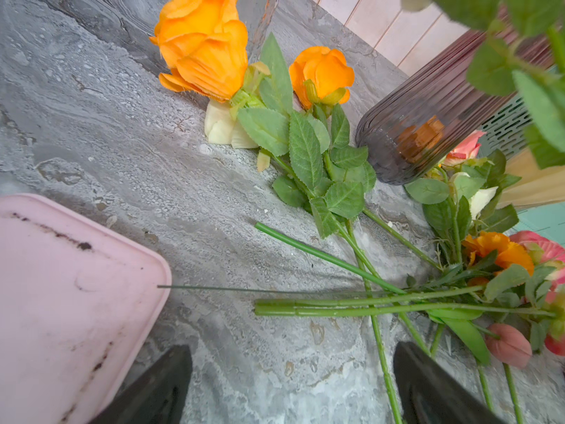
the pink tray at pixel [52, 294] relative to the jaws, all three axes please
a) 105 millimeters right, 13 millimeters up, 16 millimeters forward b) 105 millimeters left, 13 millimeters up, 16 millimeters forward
b
